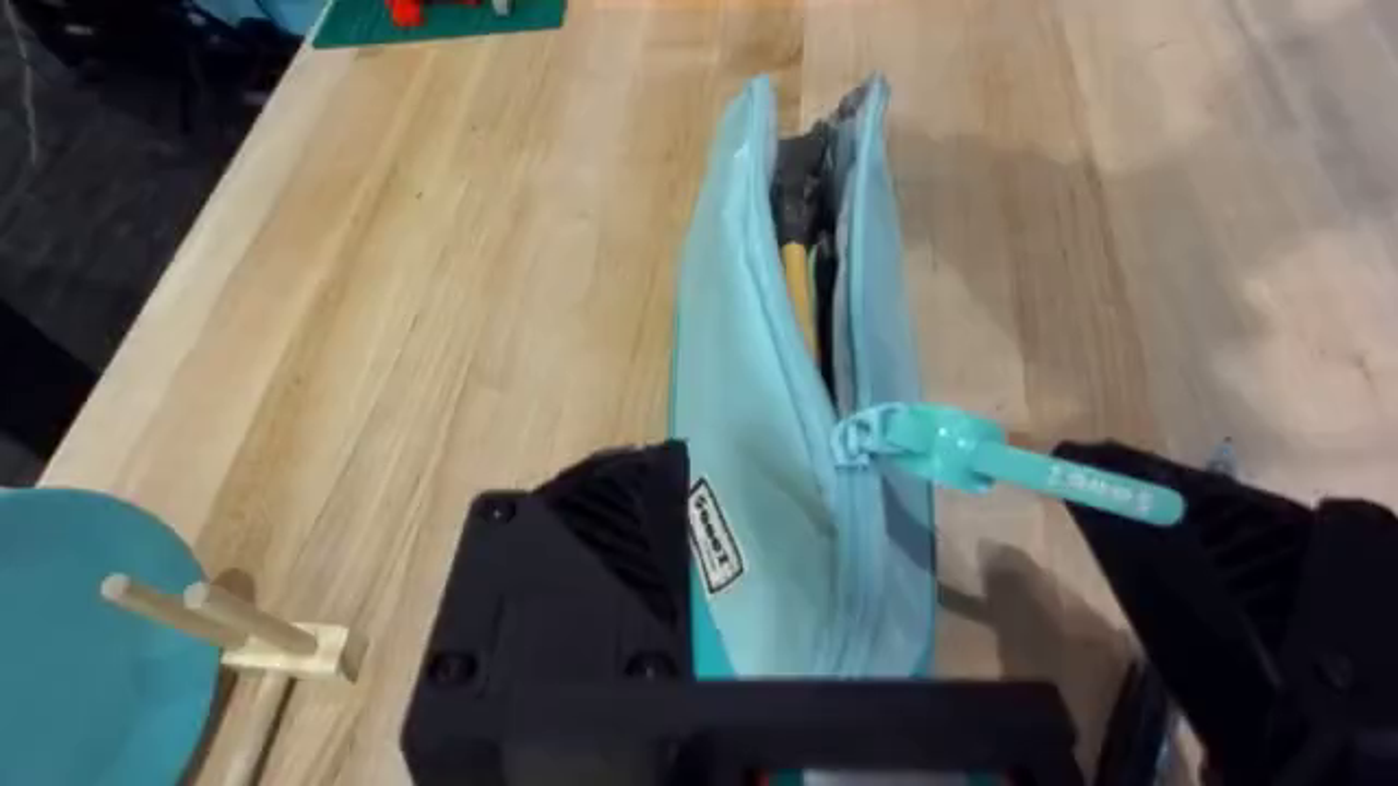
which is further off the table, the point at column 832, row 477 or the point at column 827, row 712 point at column 827, row 712
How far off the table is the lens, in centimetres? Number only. 26.6
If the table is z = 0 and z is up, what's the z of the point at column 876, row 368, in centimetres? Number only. 10.2
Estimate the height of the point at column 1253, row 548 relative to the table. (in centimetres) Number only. 16.0
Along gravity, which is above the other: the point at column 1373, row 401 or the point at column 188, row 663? point at column 188, row 663
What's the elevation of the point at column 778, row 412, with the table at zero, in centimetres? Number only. 9.7
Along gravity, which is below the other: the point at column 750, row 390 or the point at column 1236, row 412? point at column 1236, row 412
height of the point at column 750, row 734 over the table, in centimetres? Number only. 18.8
